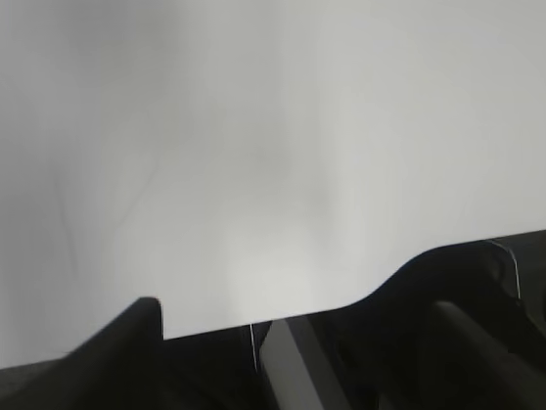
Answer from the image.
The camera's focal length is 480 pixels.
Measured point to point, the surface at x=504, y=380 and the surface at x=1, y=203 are 21.7 centimetres apart.
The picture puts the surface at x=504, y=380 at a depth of 8.4 centimetres.
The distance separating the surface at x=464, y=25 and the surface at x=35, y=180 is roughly 22.1 centimetres.
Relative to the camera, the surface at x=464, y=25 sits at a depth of 24.3 centimetres.
